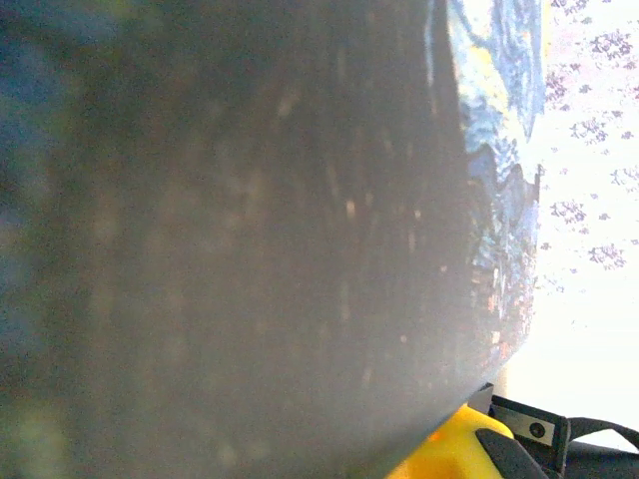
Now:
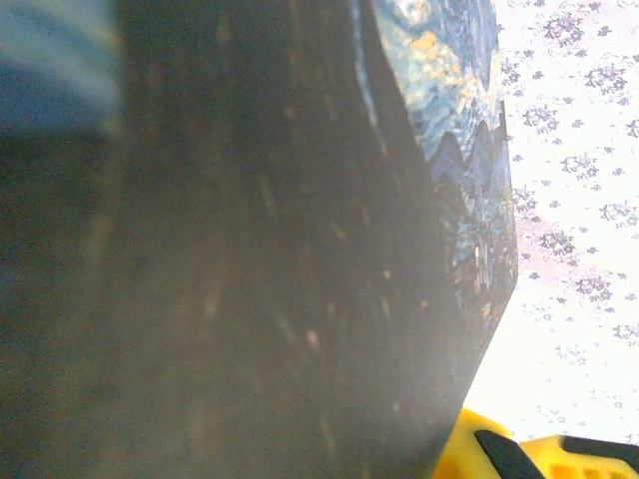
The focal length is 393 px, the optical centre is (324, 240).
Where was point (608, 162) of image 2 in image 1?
[594, 207]
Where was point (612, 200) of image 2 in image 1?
[600, 243]
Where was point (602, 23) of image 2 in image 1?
[583, 82]
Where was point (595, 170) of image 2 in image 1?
[583, 214]
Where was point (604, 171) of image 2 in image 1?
[591, 215]
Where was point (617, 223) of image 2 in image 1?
[605, 265]
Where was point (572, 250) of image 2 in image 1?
[564, 291]
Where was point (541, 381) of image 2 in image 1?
hidden
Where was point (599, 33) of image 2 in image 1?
[580, 91]
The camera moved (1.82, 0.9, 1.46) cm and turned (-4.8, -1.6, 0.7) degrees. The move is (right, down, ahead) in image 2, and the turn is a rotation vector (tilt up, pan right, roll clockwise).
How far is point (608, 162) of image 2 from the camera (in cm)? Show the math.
Match in image 1: (594, 207)
Lens distortion: small
Corrected for the turn = (594, 207) rotated by (4.8, 1.6, -0.7) degrees = (613, 169)
Shift in y = 169 - 162 = 7 px, too small to triangulate
Depth by eye ≈ 54.1 cm
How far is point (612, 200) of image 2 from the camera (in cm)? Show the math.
Match in image 1: (600, 243)
Lens distortion: small
Corrected for the turn = (600, 243) rotated by (4.8, 1.6, -0.7) degrees = (617, 206)
Shift in y = 206 - 200 = 6 px, too small to triangulate
Depth by eye ≈ 55.0 cm
